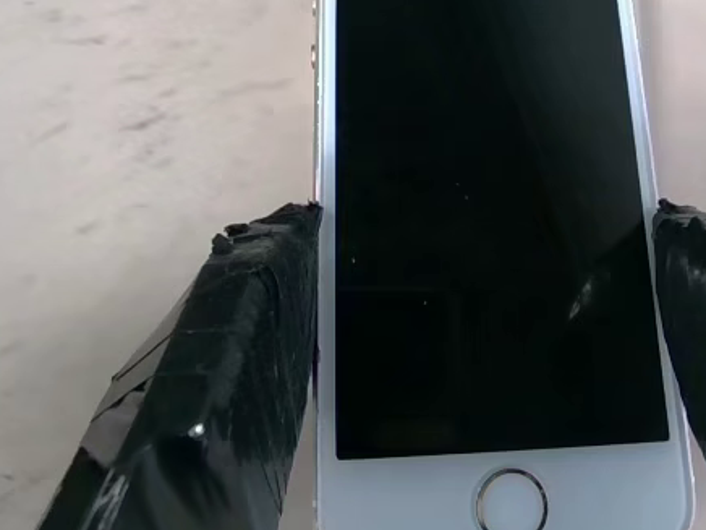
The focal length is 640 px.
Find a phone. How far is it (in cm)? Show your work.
Position in the image: (480, 200)
Edge pixels: (324, 212), (656, 208)
Size in the image = √((656 − 324)² + (212 − 208)²) = 332 px
Actual size ≈ 5.4 cm
Depth = focal length × actual size ÷ size in the image = 640 × 5.4 ÷ 332 = 10.4 cm
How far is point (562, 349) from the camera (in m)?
0.096
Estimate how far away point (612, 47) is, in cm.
11.5
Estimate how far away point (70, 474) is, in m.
0.055
